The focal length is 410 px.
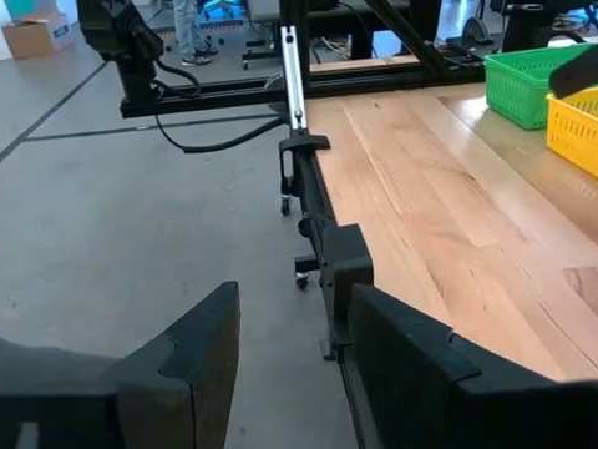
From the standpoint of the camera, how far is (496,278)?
1.015 feet

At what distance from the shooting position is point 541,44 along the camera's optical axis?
62.7 centimetres

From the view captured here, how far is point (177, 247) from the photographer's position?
1.617 m

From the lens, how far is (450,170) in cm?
43.9

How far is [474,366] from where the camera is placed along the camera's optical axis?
0.067 m

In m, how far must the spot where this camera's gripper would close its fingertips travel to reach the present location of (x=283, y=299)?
1.291

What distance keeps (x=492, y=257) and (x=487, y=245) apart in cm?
1.6

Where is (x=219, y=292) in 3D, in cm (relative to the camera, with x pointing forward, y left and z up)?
(9.6, 1.9, -1.6)

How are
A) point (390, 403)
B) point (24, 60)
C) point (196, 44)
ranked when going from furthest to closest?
point (24, 60) → point (196, 44) → point (390, 403)

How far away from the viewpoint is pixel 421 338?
7.6 centimetres

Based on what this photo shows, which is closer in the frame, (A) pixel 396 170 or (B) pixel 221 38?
(A) pixel 396 170

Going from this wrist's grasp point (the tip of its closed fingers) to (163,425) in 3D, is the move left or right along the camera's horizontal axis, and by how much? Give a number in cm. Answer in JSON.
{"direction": "left", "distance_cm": 1.7}

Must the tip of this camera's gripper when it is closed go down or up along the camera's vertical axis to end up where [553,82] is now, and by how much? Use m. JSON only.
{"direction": "up", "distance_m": 0.117}

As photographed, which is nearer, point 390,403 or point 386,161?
point 390,403

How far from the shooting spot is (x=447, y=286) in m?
0.305

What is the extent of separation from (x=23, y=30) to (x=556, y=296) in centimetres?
521.3

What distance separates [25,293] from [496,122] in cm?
161.0

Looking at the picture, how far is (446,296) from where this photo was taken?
0.975ft

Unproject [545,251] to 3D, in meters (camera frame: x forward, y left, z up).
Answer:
(0.331, -0.192, -0.021)

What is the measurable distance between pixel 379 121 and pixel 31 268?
1.578 meters

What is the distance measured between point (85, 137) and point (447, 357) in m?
2.922

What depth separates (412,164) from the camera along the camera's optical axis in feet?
1.484

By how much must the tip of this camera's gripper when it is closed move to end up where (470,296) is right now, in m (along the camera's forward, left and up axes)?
(0.187, -0.119, -0.031)

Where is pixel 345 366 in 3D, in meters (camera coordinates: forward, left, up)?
(0.257, -0.029, -0.089)

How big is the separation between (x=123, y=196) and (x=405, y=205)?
72.34 inches

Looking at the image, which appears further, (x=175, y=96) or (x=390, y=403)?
(x=175, y=96)

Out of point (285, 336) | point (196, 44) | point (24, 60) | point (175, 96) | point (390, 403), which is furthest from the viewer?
point (24, 60)
